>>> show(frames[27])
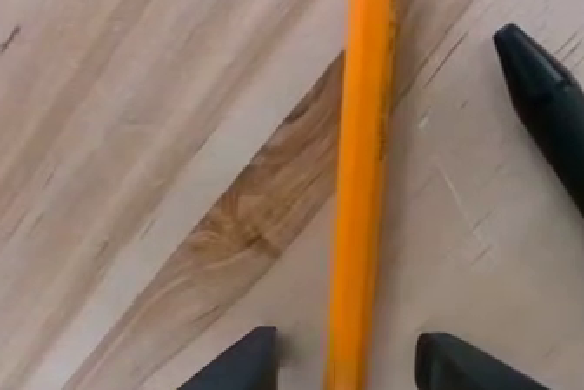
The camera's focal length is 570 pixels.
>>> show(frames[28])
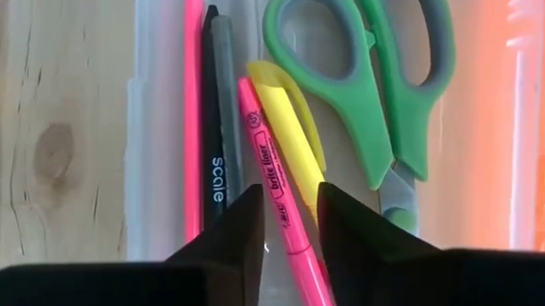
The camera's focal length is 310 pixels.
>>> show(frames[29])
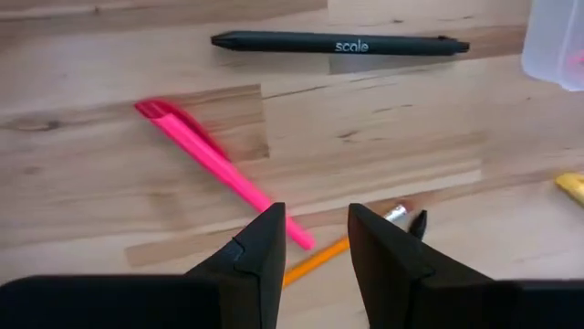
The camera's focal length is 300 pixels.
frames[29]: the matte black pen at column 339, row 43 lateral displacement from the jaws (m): 0.013 right
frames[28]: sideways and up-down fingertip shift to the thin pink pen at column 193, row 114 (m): 0.039 left, 0.022 up
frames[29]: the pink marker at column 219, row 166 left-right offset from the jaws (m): 0.052 left
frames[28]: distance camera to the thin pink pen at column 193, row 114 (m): 0.128
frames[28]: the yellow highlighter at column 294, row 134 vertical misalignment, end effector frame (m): 0.016 up
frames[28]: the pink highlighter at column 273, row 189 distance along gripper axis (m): 0.016
